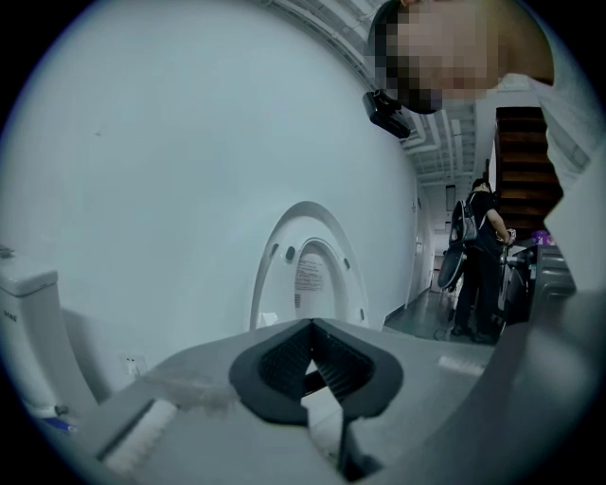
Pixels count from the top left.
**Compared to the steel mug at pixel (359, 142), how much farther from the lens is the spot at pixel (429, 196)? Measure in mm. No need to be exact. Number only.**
Not in frame

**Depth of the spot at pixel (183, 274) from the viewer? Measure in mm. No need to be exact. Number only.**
270

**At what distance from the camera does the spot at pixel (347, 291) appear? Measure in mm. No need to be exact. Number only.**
433

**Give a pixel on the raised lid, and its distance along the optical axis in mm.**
(308, 275), 426 millimeters

